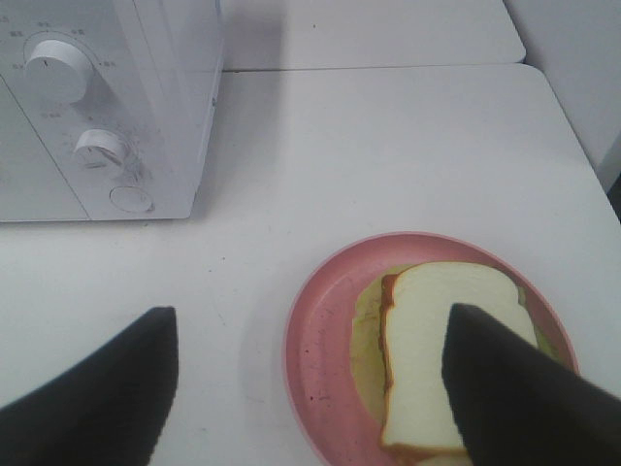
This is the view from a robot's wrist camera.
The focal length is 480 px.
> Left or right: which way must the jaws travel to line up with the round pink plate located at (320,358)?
right
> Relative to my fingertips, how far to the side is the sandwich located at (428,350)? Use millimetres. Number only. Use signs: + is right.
+83
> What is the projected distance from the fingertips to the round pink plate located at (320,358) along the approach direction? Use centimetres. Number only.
21.0
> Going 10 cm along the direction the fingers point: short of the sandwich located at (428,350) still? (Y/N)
Y
